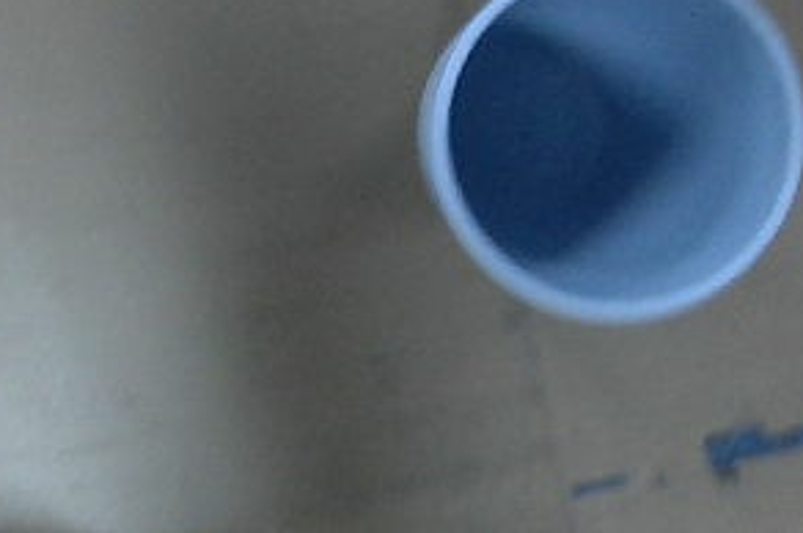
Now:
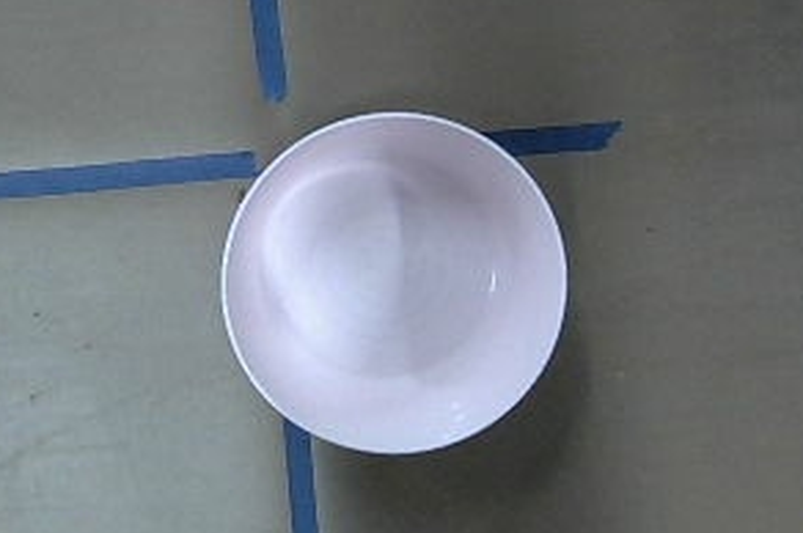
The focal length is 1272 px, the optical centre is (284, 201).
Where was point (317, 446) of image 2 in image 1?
out of view
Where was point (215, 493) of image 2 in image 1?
out of view
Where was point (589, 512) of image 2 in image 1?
out of view
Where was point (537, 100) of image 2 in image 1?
[114, 530]
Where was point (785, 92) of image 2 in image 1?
[414, 481]
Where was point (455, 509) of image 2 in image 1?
out of view
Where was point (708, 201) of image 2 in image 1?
out of view
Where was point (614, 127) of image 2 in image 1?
out of view
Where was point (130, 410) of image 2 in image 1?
out of view
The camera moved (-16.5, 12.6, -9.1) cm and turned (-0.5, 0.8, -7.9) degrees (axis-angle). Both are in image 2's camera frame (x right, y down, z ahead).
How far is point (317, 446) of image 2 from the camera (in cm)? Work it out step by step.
In image 1: out of view, so can't triangulate
Depth ~ 49.2 cm
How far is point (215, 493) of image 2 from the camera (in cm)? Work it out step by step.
In image 1: out of view, so can't triangulate
Depth ~ 49.4 cm
